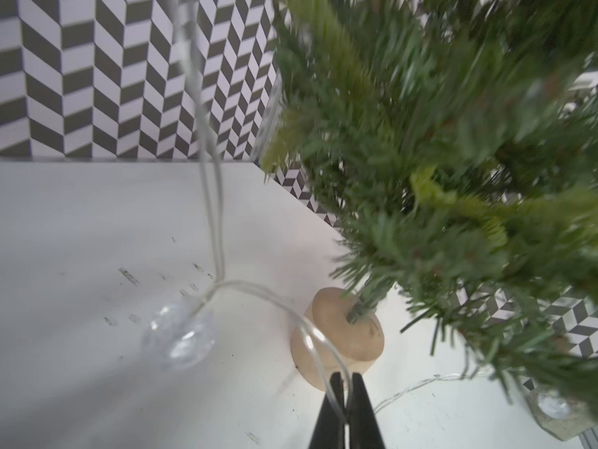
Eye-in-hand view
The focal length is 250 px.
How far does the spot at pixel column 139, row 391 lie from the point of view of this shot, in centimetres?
Looks like 17.6 cm.

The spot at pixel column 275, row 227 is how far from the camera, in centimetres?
41.5 cm or so.

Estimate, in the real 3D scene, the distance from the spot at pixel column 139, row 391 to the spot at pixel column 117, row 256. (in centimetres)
approx 12.2 cm

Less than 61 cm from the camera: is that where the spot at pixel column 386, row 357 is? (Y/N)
Y

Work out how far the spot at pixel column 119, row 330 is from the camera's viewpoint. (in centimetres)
It's roughly 20.1 cm from the lens.

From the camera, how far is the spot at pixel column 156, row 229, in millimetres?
Maybe 296 mm.

